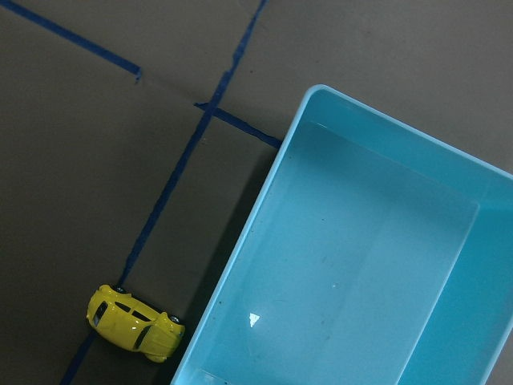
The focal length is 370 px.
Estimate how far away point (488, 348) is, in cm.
32.8
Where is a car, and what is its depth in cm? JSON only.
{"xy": [127, 321], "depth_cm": 37.7}
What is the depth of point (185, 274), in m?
0.415
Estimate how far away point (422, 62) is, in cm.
41.6
